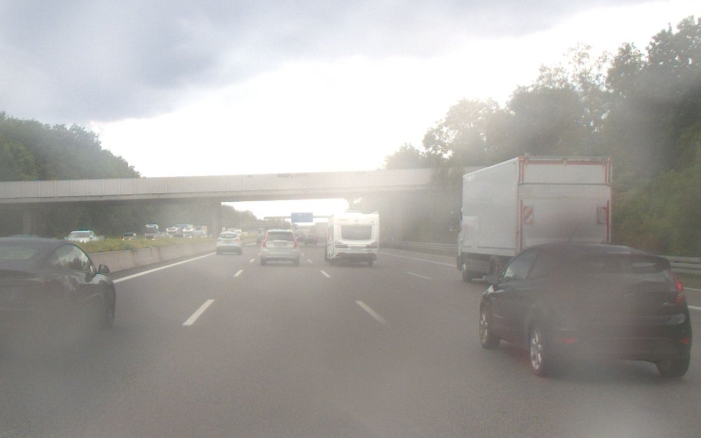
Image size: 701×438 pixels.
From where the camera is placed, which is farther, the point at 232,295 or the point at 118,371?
the point at 232,295

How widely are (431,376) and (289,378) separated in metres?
1.56

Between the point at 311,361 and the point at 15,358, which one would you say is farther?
the point at 311,361

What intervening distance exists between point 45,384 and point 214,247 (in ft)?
185

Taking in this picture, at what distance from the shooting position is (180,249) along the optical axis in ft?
189

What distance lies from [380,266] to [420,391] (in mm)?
34124

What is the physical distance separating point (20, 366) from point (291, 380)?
2864 millimetres

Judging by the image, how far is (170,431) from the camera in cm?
678

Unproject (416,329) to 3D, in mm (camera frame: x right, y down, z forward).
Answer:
(1049, 1680, 14208)

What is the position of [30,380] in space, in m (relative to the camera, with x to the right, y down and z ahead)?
(-3.30, 1.59, 8.98)

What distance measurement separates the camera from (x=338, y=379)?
926cm

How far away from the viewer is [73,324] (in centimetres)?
1224

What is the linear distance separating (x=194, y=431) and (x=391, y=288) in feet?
60.3

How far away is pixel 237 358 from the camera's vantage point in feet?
35.5

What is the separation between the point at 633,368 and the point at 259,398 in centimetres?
349

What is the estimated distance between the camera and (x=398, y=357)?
11142 mm

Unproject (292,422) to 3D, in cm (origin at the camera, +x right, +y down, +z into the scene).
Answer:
(-47, 158, 719)

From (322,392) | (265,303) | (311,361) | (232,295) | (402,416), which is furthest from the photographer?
(232,295)

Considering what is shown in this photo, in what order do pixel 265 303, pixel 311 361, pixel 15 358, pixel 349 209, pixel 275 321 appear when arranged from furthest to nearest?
pixel 349 209 → pixel 265 303 → pixel 275 321 → pixel 311 361 → pixel 15 358

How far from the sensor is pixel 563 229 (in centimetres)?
2298

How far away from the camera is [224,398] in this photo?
26.8 ft

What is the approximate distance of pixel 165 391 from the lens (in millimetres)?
8409

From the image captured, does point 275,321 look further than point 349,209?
No
